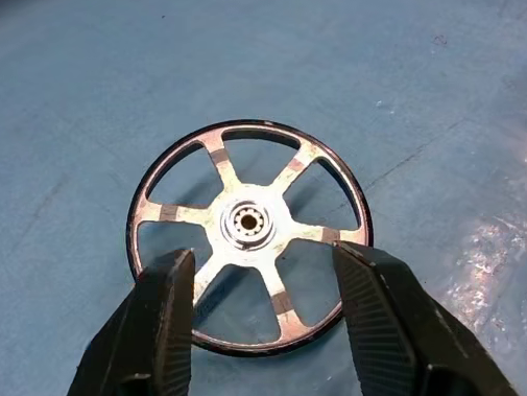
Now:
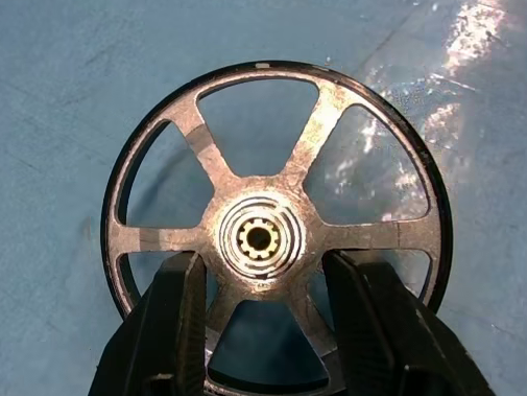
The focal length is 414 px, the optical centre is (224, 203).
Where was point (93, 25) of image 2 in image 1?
[178, 118]
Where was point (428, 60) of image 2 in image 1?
[437, 178]
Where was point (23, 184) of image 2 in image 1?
[99, 222]
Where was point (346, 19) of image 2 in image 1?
[376, 140]
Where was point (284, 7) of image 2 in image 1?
[327, 125]
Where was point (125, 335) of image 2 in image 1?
on the gripper
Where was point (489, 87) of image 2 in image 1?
[489, 207]
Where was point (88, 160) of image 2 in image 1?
hidden
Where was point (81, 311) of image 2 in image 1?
hidden
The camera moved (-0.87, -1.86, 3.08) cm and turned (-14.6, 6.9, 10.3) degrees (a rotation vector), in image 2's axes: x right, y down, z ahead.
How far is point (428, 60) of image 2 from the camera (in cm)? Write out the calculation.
Same point in image 1: (437, 178)
Lens distortion: small
With the camera's turn undone = (437, 178) rotated by (14.6, -6.9, -10.3) degrees = (371, 38)
Disparity in x = 371 - 428 = -57 px
Pixels from centre = 371 - 224 = 147 px
Depth = (focal length * move right - pixels from centre * move ahead) / disparity = (414 * (-0.87) - 147 * 3.08) / (-57) = (-360.18 - 452.76) / (-57) = -812.94 / (-57) = 14.3 cm
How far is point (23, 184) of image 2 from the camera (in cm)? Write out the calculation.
Same point in image 1: (99, 222)
Lens distortion: small
With the camera's turn undone = (99, 222) rotated by (14.6, -6.9, -10.3) degrees = (36, 143)
Disparity in y = 143 - 184 = -41 px
Pixels from centre = 143 - 203 = -60 px
Depth = (focal length * move down - pixels from centre * move ahead) / disparity = (414 * (-1.86) - (-60) * 3.08) / (-41) = (-770.04 - (-184.8)) / (-41) = -585.24 / (-41) = 14.3 cm
